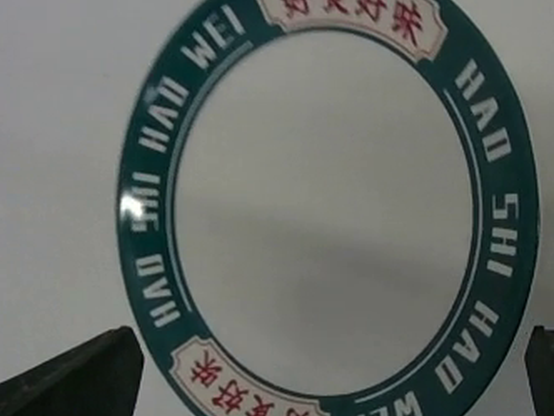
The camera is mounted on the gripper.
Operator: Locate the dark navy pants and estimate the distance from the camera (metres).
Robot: No dark navy pants in view, so I can't say.
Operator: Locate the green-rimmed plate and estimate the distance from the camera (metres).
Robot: 488,244, 0.199 m
